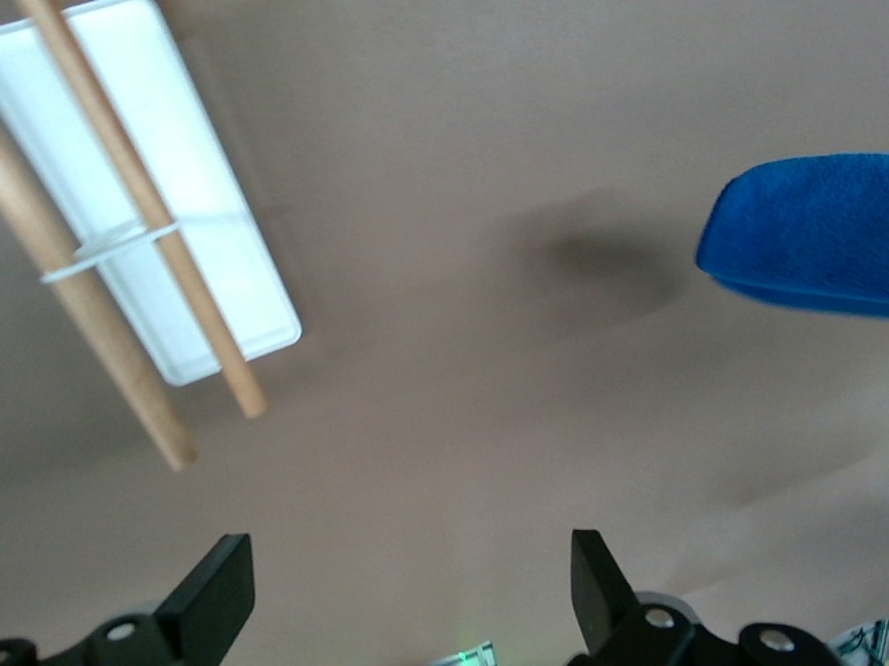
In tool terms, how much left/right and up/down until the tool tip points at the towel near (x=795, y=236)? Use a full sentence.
Aiming the tool tip at the towel without moving forward requires 8.2 in right and 4.3 in up.
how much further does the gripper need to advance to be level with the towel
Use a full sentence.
The gripper's remaining advance to be level with the towel is 5.9 in.
